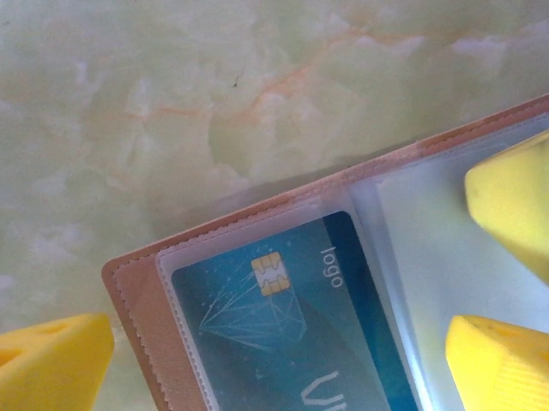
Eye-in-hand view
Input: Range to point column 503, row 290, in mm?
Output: About 105 millimetres
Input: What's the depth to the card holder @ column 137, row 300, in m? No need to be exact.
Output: About 0.10 metres
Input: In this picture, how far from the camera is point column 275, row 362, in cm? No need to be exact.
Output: About 10 centimetres
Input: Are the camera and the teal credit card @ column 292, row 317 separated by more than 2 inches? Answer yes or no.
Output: Yes
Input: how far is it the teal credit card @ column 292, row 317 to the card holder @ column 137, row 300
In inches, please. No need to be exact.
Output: About 2 inches
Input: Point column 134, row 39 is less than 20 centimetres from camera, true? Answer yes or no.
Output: Yes
